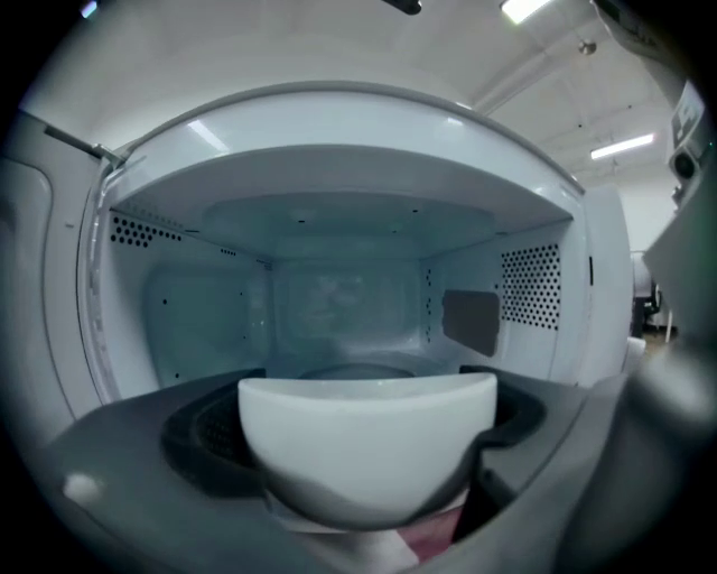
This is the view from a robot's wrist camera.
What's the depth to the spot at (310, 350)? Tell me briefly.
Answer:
From where the picture was taken, the spot at (310, 350) is about 29.1 centimetres away.
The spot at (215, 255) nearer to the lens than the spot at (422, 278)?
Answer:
Yep
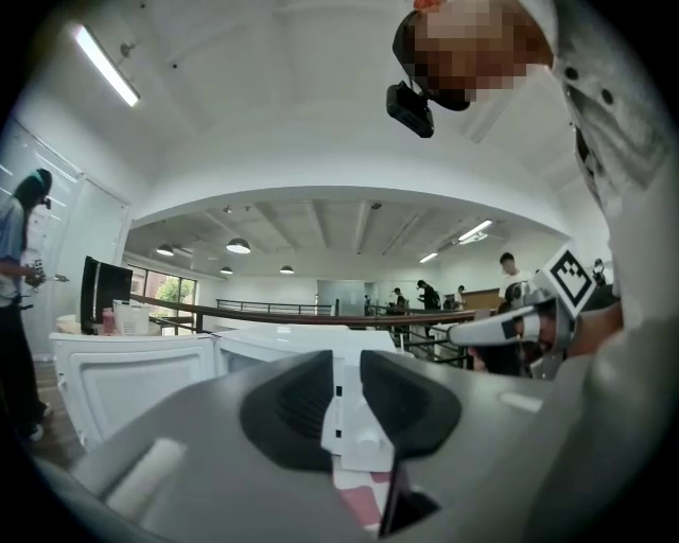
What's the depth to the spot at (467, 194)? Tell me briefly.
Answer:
From where the picture was taken, the spot at (467, 194) is about 138.4 centimetres away.
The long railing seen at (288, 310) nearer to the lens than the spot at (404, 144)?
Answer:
Nope
